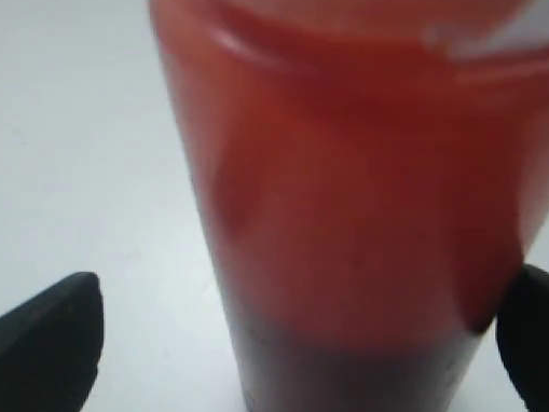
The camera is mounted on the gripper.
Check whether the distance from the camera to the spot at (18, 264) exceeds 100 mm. yes
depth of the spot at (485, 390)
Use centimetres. 16.9 cm
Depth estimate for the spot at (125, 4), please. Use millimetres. 328 mm
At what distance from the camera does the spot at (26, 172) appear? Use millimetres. 239 mm
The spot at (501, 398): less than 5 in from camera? no
